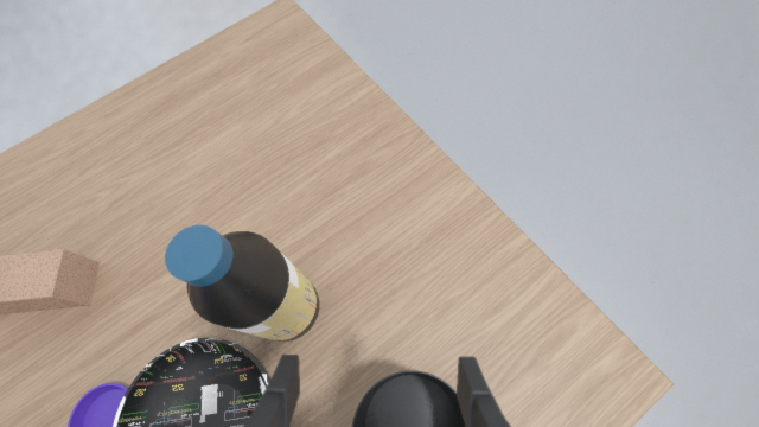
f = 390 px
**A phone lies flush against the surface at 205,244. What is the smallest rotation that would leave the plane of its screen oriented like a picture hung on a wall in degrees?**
90

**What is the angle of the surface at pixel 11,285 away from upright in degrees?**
90

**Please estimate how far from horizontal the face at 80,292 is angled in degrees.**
90

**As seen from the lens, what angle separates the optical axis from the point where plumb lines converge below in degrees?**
23

